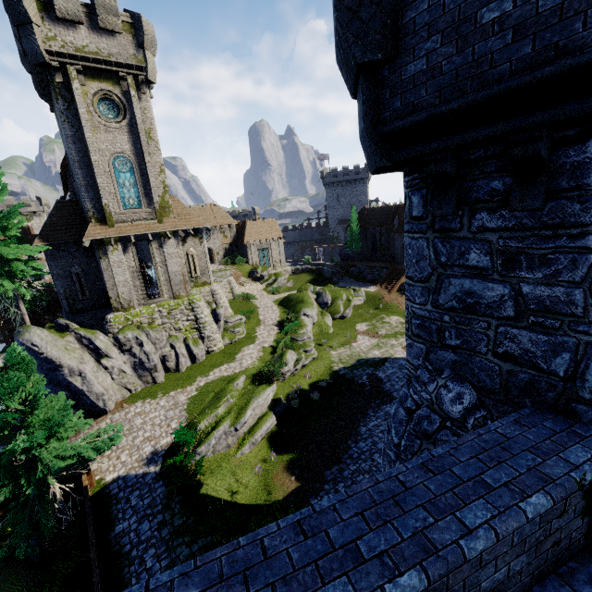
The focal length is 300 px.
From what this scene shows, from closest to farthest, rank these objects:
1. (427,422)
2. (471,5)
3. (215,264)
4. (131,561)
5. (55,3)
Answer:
(471,5) < (427,422) < (131,561) < (55,3) < (215,264)

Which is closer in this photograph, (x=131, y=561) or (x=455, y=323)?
(x=455, y=323)

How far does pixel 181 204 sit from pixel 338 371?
68.8 ft

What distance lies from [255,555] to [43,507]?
14.2 m

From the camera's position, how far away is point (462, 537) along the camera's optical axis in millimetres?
2572

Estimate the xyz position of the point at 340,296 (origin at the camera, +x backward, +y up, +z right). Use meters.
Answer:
(-38.22, -0.06, 5.79)

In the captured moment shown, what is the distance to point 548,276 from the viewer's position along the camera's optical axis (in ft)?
12.0

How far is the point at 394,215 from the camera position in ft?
162

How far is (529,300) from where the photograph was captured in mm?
3855

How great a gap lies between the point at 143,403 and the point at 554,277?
2246 centimetres

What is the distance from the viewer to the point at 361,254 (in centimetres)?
5572

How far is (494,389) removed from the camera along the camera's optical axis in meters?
4.48

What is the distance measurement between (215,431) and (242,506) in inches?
149

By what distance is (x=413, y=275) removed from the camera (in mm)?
5160

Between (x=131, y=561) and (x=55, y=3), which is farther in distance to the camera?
(x=55, y=3)

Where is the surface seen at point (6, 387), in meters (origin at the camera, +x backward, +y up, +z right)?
(-10.85, -3.34, -10.60)

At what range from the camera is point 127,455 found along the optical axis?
16297 millimetres

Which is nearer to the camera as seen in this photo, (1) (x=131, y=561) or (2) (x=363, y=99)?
(2) (x=363, y=99)

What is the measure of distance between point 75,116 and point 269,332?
21.8 metres

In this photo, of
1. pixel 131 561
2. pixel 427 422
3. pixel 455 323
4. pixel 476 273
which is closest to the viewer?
pixel 476 273

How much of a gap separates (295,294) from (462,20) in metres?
33.0

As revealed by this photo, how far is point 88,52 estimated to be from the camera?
1909 cm

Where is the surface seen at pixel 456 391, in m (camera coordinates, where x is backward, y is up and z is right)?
(-4.81, -1.56, 2.61)
